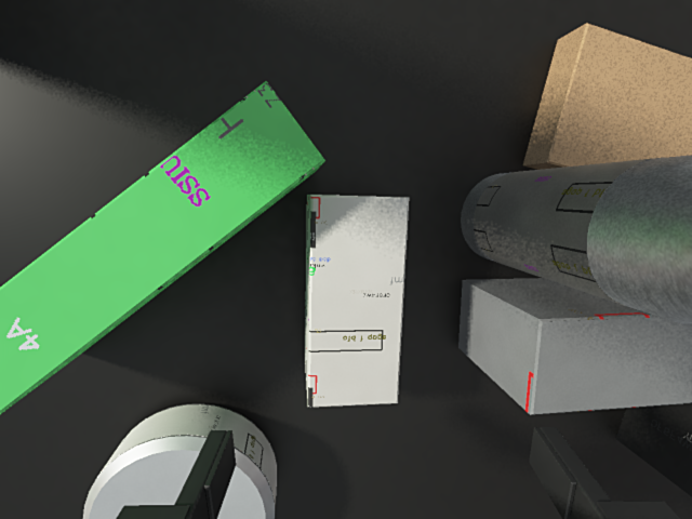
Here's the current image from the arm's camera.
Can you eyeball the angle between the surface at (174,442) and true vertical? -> Roughly 44°.
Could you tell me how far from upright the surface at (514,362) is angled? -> Roughly 0°.
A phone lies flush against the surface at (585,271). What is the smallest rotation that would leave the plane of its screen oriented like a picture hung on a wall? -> Roughly 0°.
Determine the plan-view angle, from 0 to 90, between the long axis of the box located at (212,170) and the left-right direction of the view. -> Roughly 37°.
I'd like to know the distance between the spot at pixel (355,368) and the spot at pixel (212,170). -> Roughly 9.4 cm.
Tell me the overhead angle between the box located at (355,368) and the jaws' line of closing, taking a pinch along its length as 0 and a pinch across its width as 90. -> Roughly 88°.
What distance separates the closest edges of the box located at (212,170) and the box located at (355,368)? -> Roughly 0.6 cm.
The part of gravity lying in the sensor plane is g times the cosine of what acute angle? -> Roughly 78°.
